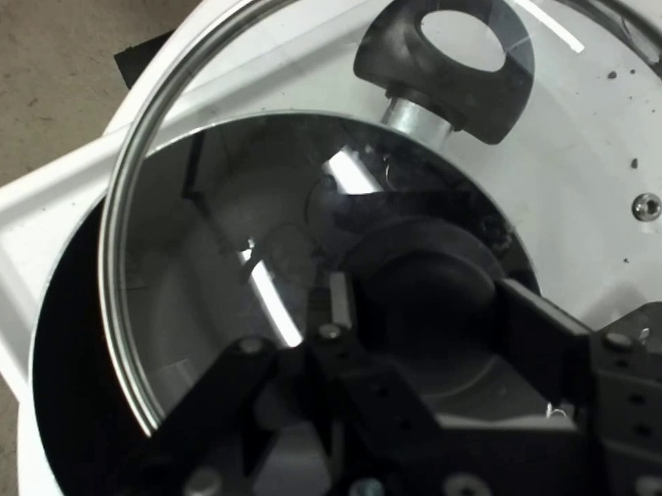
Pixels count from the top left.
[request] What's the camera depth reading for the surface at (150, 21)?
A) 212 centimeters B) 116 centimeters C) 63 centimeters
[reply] B
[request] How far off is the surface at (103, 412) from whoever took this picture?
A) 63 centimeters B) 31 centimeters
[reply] B
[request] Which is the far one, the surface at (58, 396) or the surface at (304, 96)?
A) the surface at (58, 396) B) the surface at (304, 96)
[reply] B
